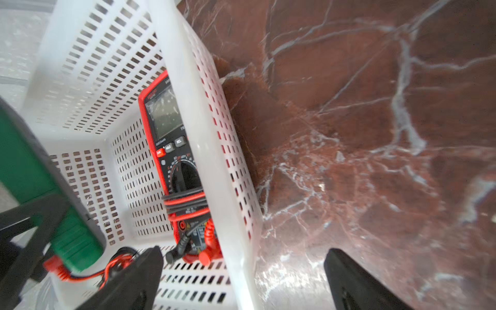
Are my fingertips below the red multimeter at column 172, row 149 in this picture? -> yes
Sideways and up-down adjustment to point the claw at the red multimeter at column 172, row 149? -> 0.067 meters to the left and 0.019 meters up
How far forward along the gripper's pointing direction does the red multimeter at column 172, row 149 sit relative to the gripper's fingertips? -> 0.087 meters
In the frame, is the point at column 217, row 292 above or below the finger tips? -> below
